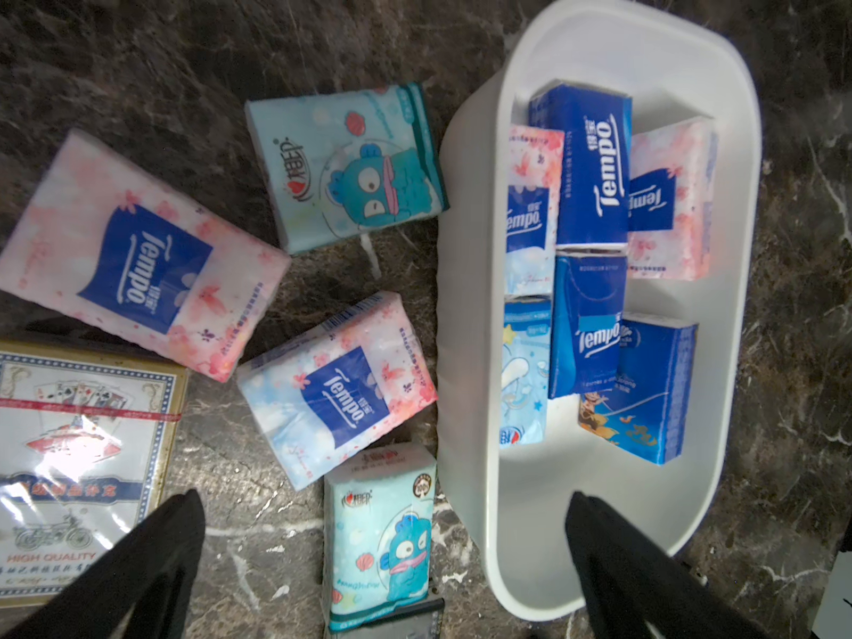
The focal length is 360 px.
[request] Longest side of the teal cartoon pack located at x=343, y=147 — how long?
a) 7 cm
b) 3 cm
[reply] a) 7 cm
[request] What is the distance between the teal cartoon pack located at x=343, y=147 and the marble located at x=148, y=72, measured point to point?
a) 5 cm
b) 16 cm
c) 11 cm
d) 8 cm
[reply] d) 8 cm
